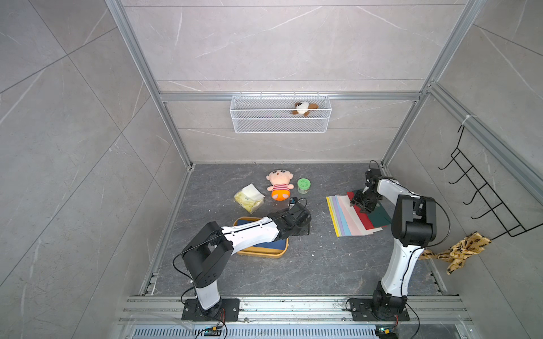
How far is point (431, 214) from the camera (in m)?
0.563
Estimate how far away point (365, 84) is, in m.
0.907
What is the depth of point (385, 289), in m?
0.650
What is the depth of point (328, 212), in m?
1.017
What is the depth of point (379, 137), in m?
1.131
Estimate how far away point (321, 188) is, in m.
1.114
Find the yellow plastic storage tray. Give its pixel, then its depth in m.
(270, 249), 0.865 m
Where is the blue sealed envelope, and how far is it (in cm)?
(280, 244), 87.2 cm
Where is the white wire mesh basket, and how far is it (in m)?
(295, 113), 0.902 m
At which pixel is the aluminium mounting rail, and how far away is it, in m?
(449, 309), 0.761 m
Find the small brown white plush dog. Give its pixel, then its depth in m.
(299, 105), 0.893 m
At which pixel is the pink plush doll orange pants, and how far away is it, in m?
(280, 178), 1.050 m
